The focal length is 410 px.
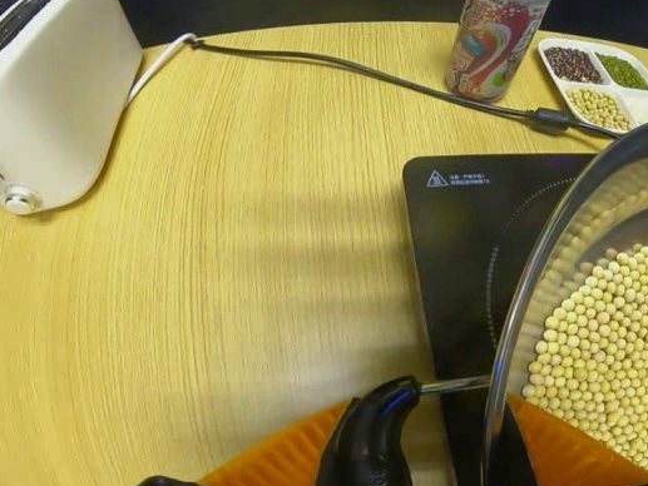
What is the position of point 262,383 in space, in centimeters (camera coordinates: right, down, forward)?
(-4.3, 9.8, 23.6)

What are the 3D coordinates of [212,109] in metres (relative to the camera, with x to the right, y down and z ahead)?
(-0.108, -0.133, 0.340)

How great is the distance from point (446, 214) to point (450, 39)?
0.282m

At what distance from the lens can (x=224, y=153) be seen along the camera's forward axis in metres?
0.316

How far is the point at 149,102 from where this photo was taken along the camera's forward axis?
354 millimetres

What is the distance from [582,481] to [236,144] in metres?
0.326

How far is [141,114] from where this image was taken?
34.6cm

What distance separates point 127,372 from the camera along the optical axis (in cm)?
24.6

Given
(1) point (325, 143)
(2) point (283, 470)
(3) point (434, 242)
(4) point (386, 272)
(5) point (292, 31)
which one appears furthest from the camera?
(5) point (292, 31)

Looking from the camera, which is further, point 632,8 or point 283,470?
point 632,8

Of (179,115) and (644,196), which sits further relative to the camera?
(179,115)

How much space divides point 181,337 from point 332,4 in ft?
1.391

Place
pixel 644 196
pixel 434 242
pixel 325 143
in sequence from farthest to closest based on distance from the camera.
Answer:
1. pixel 325 143
2. pixel 434 242
3. pixel 644 196

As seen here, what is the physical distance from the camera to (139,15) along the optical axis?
386 mm

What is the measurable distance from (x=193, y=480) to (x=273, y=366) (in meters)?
0.109

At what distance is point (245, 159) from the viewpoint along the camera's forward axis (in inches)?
12.25

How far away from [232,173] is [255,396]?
7.23 inches

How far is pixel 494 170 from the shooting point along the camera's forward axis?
22.5 centimetres

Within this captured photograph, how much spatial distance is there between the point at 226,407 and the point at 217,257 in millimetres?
114

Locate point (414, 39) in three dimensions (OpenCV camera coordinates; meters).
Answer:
(0.082, -0.246, 0.369)

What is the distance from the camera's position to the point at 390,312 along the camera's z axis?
0.249 meters

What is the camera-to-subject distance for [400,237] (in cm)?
27.1

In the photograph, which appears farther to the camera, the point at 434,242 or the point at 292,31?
the point at 292,31
